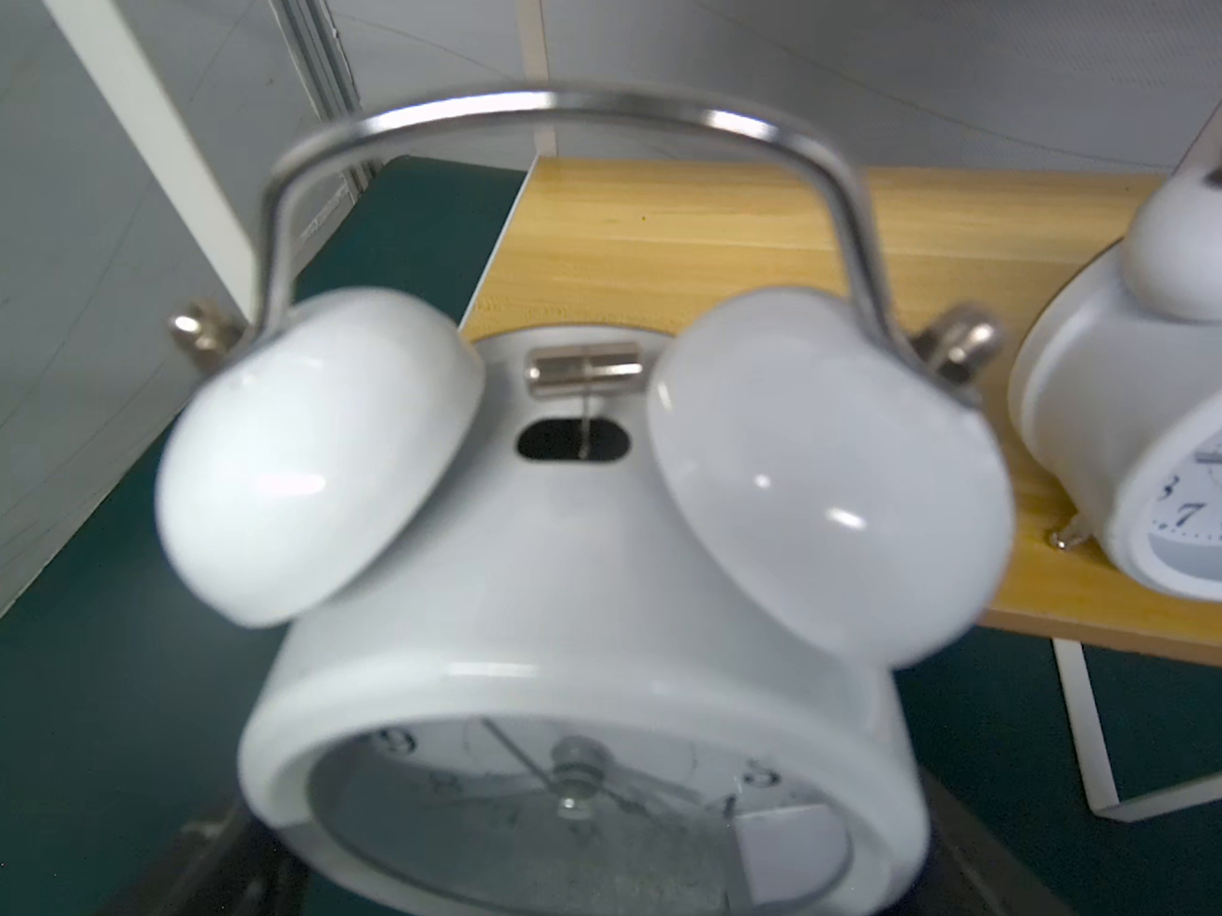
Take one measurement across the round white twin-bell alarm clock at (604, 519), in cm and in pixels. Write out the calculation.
Physical size ≈ 8.4 cm
Edges: (190, 405), (971, 620)
Size in pixels = √((971 - 190)² + (620 - 405)²) = 810 px
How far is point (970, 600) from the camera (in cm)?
6.2
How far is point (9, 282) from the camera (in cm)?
39.3
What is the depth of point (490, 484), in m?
0.071
